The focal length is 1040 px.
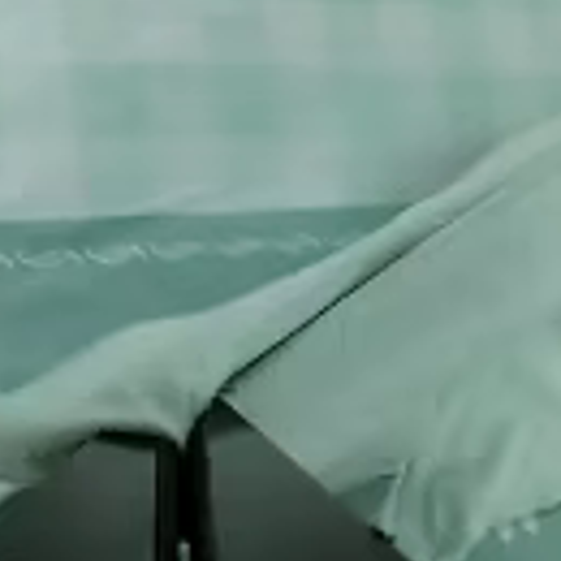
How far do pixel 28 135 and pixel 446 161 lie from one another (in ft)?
0.806

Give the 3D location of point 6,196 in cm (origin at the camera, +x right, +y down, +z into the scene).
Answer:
(-12.9, -4.0, 47.9)

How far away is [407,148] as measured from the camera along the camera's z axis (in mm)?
594

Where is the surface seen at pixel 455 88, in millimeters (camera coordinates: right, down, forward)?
(102, -113, 615)

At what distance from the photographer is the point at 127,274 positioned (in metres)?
0.503

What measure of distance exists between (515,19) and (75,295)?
0.331m

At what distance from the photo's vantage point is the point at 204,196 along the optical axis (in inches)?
20.85

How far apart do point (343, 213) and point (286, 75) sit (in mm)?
81

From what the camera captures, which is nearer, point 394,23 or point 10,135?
point 10,135

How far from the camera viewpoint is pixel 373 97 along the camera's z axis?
0.587 meters

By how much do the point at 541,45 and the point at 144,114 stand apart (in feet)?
0.888

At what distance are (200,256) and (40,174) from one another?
9.0 cm

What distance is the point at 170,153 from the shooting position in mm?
524

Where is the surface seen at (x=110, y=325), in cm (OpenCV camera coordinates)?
(-8.2, 2.2, 49.4)

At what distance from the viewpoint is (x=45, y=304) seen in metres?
0.480

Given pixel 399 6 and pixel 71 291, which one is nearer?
pixel 71 291

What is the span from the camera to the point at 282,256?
1.795ft

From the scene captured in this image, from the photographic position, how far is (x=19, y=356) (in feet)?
1.542

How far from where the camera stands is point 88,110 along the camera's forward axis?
1.657 ft

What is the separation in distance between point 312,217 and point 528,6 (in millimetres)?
212
